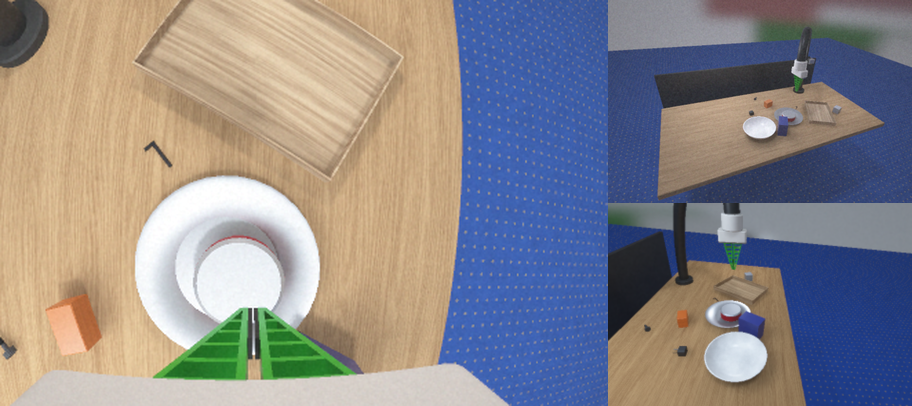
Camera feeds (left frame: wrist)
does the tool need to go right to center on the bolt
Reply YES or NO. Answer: NO
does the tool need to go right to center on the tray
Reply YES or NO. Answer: YES
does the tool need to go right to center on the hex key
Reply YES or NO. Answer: NO
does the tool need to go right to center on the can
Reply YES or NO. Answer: NO
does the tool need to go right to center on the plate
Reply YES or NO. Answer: NO
